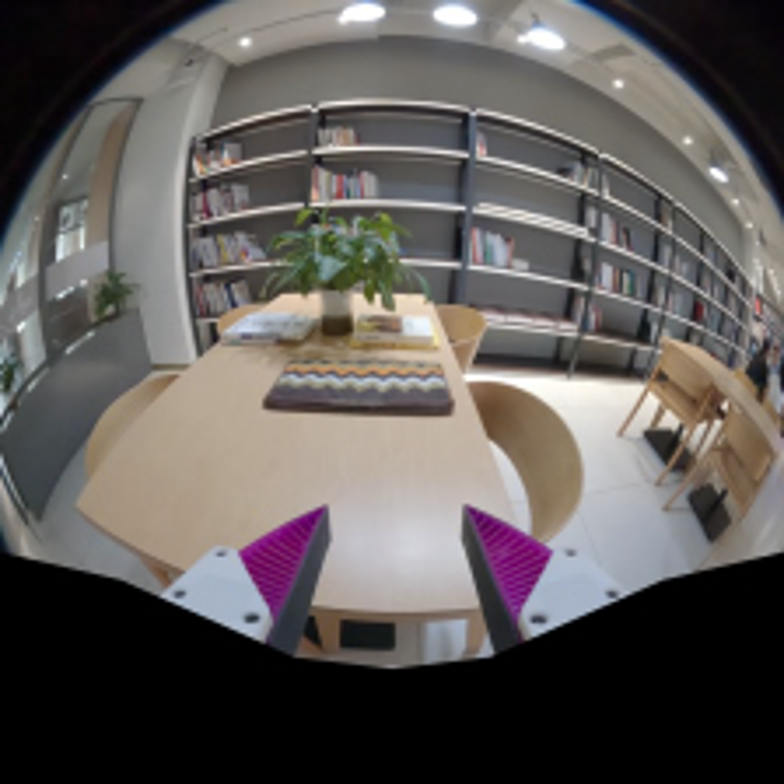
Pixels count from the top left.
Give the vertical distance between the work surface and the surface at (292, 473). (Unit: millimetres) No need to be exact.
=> ~0 mm
